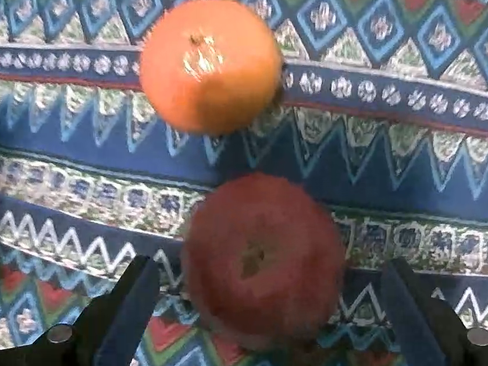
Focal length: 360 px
- Zoomed in at the bottom of this image and scrolling up, which of the dark red apple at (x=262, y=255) or the bigger orange at (x=211, y=58) comes into view first?
[A] the dark red apple
[B] the bigger orange
- A
- If you convert top-origin pixel y to y-up coordinates using y' = height - y, which has the smaller y', the bigger orange at (x=211, y=58) or the dark red apple?
[A] the bigger orange
[B] the dark red apple
- B
